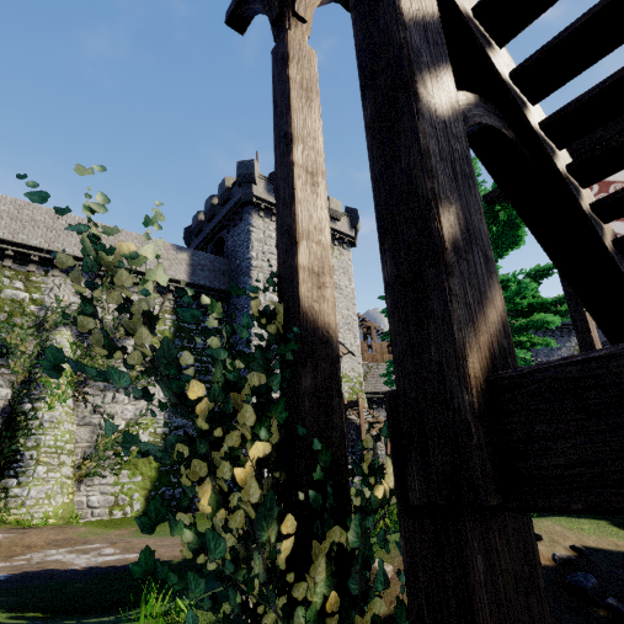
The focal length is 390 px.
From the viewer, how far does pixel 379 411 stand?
32615 millimetres

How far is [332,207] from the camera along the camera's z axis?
32870mm

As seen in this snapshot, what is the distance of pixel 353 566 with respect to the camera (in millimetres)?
1958

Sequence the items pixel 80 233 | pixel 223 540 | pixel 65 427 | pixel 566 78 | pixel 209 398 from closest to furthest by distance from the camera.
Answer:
pixel 223 540 → pixel 209 398 → pixel 80 233 → pixel 566 78 → pixel 65 427

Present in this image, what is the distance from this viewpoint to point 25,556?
487 inches

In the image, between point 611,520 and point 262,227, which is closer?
point 611,520

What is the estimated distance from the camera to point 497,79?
7.72ft

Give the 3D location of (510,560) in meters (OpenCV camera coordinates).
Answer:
(0.61, 0.76, 1.13)

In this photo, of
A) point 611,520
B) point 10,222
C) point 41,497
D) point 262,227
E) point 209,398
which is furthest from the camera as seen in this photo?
point 262,227

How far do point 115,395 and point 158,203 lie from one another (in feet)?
73.0

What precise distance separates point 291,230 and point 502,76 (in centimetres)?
162

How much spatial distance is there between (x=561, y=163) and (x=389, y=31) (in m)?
1.69

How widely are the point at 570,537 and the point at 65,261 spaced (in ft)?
19.5

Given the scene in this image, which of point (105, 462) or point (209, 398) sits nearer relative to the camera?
point (209, 398)

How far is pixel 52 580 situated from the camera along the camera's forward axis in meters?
9.07

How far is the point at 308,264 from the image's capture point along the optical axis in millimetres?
2775

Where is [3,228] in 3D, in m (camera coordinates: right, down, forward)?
(-15.60, -4.18, 21.60)

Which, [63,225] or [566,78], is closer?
[566,78]

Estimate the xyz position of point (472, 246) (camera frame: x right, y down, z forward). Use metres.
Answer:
(0.59, -0.24, 1.42)

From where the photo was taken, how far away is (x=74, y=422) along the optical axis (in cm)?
2082

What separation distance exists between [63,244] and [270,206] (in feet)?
42.7

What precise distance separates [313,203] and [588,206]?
2.05 metres

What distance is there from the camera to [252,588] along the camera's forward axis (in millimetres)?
1625
